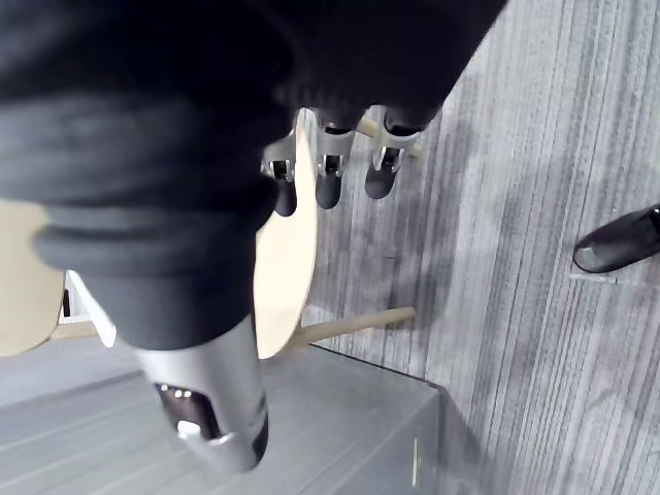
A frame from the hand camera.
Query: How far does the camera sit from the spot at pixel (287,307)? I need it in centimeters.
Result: 37
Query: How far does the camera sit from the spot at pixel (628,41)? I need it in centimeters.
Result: 44
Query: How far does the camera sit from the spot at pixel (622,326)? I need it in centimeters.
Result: 48
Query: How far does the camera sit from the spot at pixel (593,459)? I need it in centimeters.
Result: 52
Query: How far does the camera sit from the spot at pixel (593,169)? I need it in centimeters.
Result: 49
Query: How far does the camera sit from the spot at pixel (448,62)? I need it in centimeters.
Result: 7
